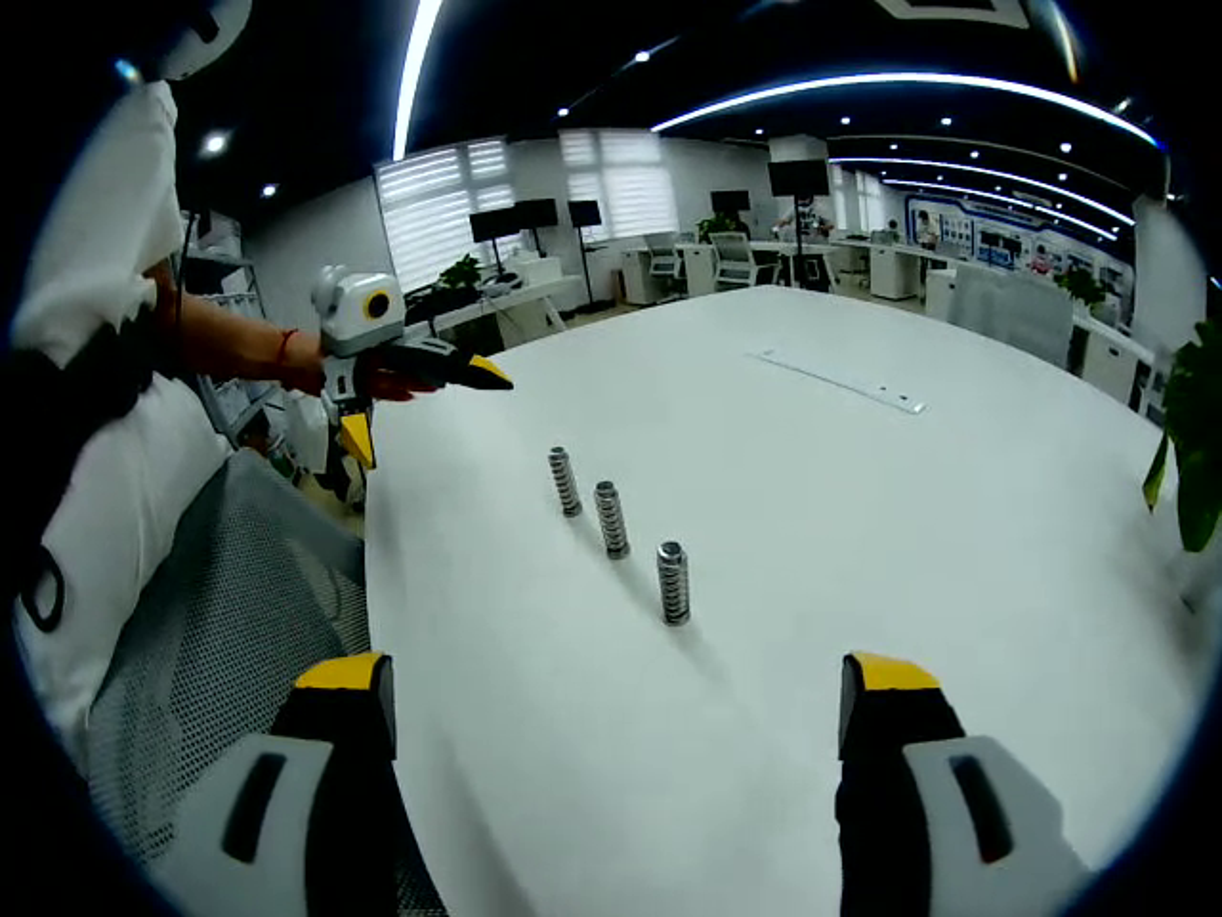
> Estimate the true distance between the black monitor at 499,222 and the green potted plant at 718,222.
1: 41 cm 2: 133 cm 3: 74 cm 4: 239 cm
4
